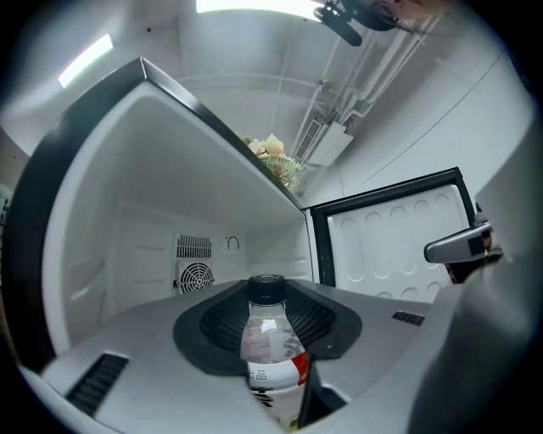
The depth of the surface at (x=155, y=246) is 0.2 meters.
The depth of the surface at (x=296, y=142) is 2.2 meters.
The depth of the surface at (x=281, y=119) is 2.1 meters.
